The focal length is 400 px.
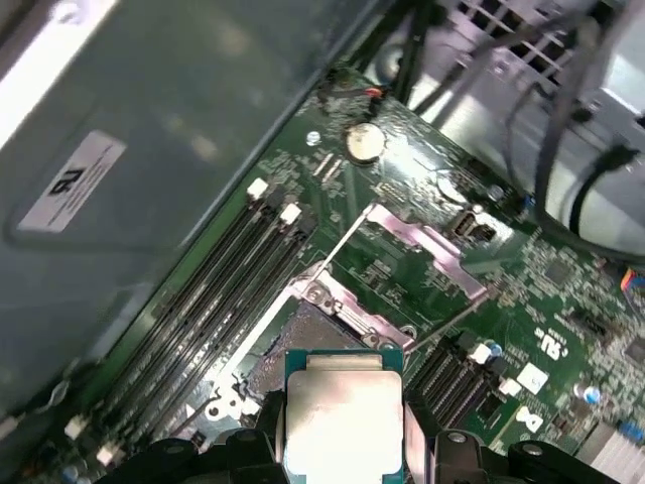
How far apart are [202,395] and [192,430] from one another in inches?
0.74

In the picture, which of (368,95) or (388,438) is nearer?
(388,438)

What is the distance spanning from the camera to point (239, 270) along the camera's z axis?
210mm

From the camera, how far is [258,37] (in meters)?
0.136

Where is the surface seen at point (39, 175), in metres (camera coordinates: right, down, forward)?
(-0.064, -0.016, 0.090)

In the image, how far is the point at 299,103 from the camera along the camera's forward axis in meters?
0.213

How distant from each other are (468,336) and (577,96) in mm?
111

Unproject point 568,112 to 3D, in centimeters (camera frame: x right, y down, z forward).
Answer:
(9.3, -5.0, 14.8)

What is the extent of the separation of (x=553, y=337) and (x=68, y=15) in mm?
235

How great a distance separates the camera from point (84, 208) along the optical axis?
0.370 ft

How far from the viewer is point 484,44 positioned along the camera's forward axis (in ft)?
0.729

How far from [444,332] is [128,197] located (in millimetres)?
162

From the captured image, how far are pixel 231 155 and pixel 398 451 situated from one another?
14.1cm

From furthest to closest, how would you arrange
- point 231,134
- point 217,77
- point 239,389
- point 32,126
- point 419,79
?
point 419,79 > point 239,389 > point 231,134 > point 217,77 > point 32,126

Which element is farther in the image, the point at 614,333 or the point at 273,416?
the point at 614,333

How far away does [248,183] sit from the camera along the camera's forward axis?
8.38 inches

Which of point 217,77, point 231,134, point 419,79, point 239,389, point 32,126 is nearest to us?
point 32,126

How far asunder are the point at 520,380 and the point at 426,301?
64 millimetres

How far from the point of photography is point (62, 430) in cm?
20.9

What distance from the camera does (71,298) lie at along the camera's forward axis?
144 millimetres

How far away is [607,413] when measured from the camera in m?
0.207

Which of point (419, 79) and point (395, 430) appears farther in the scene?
point (419, 79)

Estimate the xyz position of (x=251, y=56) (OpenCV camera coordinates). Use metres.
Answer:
(-0.024, -0.066, 0.140)
